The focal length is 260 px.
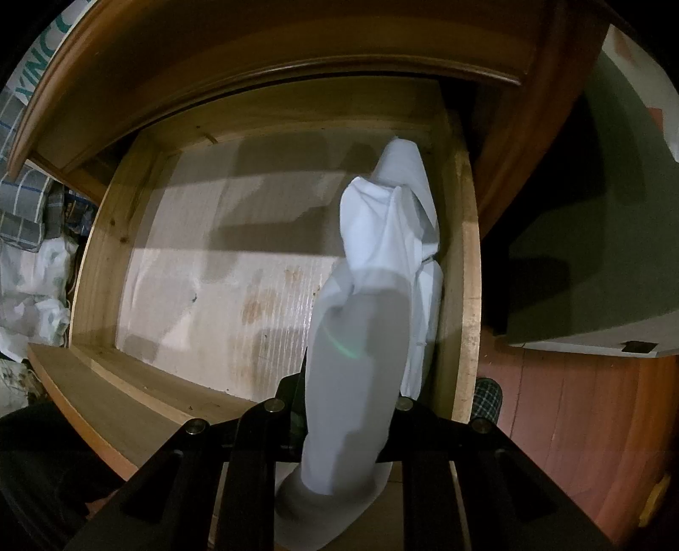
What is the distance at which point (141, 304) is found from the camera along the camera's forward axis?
0.227 m

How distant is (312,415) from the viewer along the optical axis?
2.82 inches

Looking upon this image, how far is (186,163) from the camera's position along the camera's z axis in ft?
0.862

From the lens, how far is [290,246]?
211mm

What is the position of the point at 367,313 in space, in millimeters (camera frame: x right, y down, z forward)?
(8, 8, 76)

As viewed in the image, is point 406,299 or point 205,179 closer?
point 406,299

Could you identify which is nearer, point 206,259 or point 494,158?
point 494,158

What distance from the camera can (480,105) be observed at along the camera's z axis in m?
0.115

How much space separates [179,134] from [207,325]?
0.788 feet

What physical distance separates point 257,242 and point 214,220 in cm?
6.1

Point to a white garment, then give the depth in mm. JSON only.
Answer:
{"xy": [382, 238], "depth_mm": 90}

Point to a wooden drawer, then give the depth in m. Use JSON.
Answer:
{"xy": [462, 263], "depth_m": 0.123}

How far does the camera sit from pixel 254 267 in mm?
213

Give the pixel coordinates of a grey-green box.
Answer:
(615, 254)

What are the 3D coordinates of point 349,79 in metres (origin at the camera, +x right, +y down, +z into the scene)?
(0.009, -0.178, 0.173)

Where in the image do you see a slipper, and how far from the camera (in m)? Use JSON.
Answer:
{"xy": [488, 398], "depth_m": 0.341}

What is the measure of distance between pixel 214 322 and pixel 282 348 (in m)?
0.068

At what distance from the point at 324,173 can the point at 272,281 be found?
108mm

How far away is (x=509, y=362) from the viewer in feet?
1.284

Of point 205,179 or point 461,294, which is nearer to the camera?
point 461,294

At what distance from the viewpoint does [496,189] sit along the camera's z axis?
13.9 centimetres
